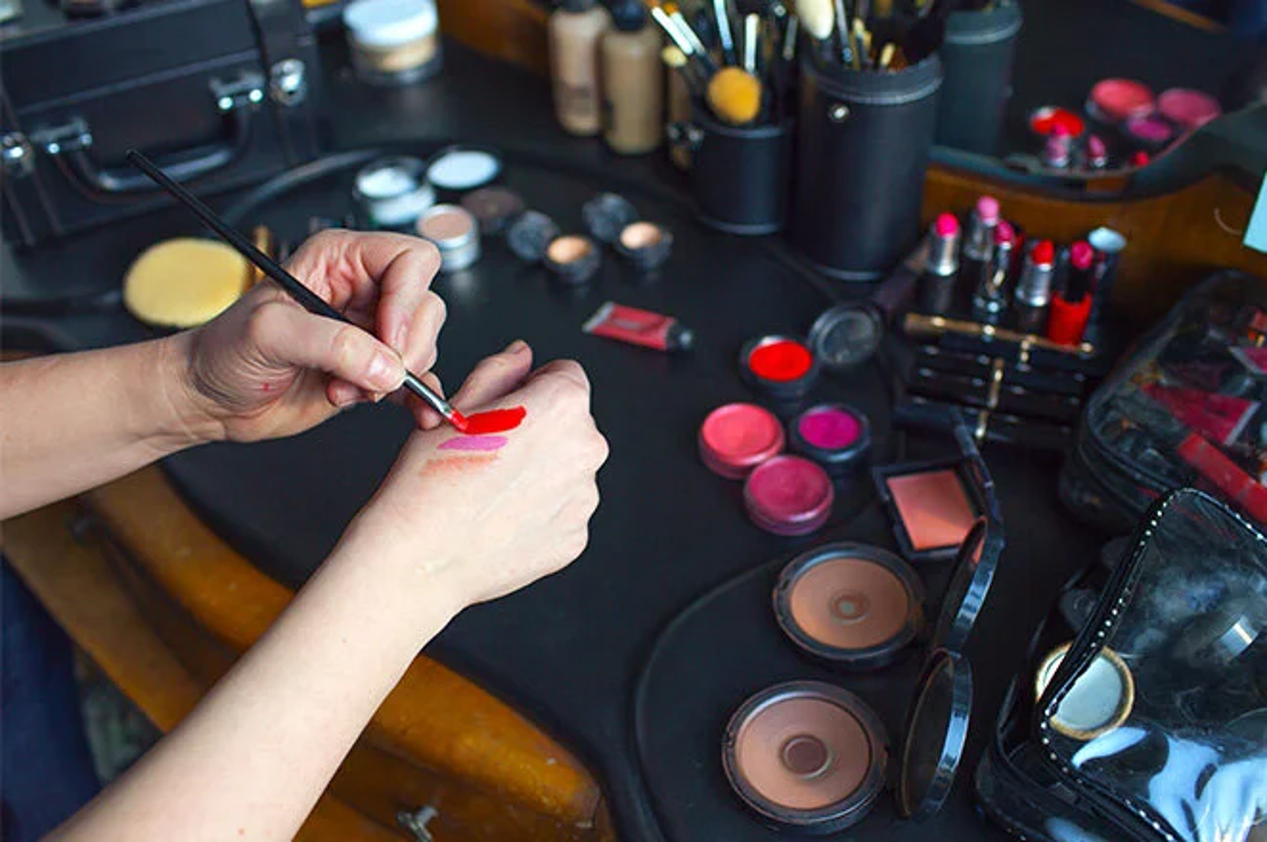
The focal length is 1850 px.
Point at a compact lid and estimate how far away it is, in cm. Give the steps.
Location: (934, 735)
Edge pixels: (915, 819), (954, 653)
Apparent size = √((954 − 915)² + (819 − 653)²) = 171 px
Real size ≈ 6.9 cm
Depth = focal length × real size ÷ apparent size = 1850 × 6.9 ÷ 171 = 74.6 cm
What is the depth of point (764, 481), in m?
0.91
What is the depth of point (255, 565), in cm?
92.5
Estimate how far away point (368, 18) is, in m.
1.22
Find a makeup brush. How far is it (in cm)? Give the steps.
Location: (280, 276)
Edge pixels: (131, 154), (467, 425)
Apparent size = √((467 − 131)² + (425 − 154)²) = 432 px
Real size ≈ 18.8 cm
Depth = focal length × real size ÷ apparent size = 1850 × 18.8 ÷ 432 = 80.5 cm
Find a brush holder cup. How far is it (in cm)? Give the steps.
Location: (862, 165)
Edge pixels: (843, 278), (875, 73)
Apparent size = √((875 − 843)² + (278 − 73)²) = 207 px
Real size ≈ 11.1 cm
Depth = focal length × real size ÷ apparent size = 1850 × 11.1 ÷ 207 = 99.2 cm
